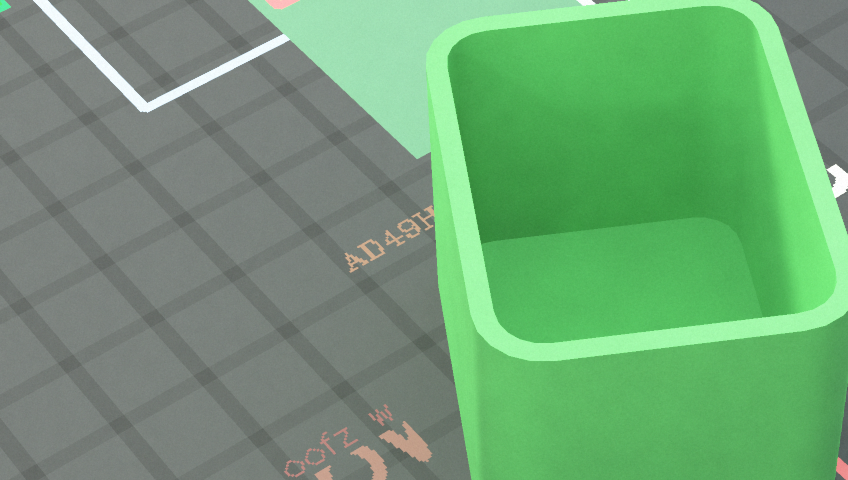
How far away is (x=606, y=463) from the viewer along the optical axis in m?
0.551

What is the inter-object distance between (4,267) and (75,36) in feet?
0.307

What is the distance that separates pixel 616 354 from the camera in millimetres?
523

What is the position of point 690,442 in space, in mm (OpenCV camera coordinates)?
(61, 46, 549)

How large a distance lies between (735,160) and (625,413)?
0.117 m

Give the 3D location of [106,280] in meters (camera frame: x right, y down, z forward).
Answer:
(-0.086, 0.011, 0.652)

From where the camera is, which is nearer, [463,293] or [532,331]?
[463,293]

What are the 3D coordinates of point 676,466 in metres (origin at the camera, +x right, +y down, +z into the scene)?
(0.058, 0.052, 0.555)

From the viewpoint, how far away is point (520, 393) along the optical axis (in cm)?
53.2

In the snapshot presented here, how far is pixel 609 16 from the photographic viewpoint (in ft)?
1.962

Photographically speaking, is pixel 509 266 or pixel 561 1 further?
pixel 561 1

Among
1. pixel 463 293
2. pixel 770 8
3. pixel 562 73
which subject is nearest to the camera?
pixel 463 293

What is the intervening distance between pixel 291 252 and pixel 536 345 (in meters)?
0.145

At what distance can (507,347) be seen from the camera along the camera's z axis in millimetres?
526

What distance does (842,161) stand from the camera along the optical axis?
0.671 m

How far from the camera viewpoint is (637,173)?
63.9 centimetres

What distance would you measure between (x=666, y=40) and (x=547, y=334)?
8.3cm

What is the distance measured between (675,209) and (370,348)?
0.092m

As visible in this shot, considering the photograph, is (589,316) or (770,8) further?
(770,8)

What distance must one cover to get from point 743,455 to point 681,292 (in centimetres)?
8.9

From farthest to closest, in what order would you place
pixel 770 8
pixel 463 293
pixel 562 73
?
pixel 770 8
pixel 562 73
pixel 463 293

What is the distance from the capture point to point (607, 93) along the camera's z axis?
617 mm

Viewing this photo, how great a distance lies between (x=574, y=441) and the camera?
54.4 cm
